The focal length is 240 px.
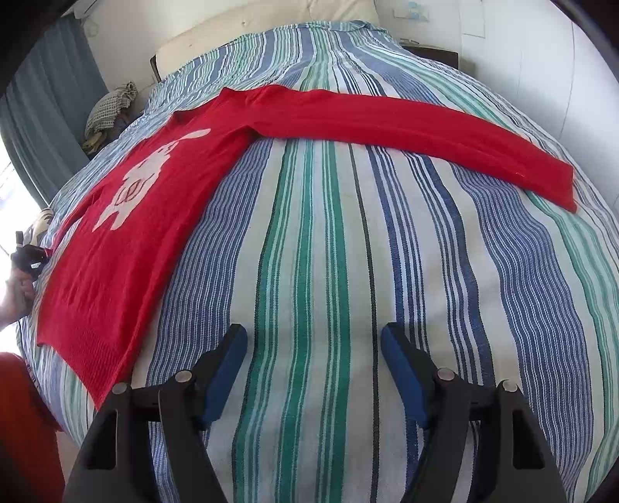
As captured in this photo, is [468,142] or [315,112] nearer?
[468,142]

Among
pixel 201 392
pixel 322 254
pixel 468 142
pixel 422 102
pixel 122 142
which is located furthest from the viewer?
pixel 122 142

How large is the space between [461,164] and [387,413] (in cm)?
17.2

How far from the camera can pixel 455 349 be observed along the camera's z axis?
0.084 meters

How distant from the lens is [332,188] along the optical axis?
0.155 meters

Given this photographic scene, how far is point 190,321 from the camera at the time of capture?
0.394 feet

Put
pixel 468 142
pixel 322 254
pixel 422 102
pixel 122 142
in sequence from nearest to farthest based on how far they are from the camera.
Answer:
1. pixel 322 254
2. pixel 468 142
3. pixel 422 102
4. pixel 122 142

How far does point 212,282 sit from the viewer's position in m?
0.132

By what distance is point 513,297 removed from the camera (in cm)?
8.5

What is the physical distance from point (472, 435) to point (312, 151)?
0.722ft

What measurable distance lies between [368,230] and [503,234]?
0.270 ft

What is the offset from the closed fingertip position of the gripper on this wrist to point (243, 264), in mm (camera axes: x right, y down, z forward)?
(-40, -38, 6)

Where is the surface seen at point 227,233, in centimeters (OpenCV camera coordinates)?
(-5.6, -2.3, 15.4)

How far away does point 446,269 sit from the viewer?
104 millimetres

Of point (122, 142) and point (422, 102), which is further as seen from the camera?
point (122, 142)

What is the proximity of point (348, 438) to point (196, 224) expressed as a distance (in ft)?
0.549

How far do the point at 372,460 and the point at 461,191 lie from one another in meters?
0.156

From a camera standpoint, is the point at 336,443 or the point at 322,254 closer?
the point at 336,443

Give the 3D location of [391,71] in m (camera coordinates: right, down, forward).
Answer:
(0.139, -0.336, 0.288)

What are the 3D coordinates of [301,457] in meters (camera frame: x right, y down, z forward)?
(-0.004, 0.077, 0.074)

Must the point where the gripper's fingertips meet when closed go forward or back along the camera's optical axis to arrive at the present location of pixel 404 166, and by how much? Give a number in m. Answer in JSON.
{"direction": "forward", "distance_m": 0.022}

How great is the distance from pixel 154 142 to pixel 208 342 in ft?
1.453

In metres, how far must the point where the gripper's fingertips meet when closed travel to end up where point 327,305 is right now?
0.028

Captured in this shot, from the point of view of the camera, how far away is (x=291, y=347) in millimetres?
103

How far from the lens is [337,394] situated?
0.087m

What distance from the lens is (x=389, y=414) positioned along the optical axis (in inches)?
3.04

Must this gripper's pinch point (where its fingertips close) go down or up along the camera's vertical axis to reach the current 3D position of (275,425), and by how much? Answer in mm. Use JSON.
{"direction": "down", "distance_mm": 30}
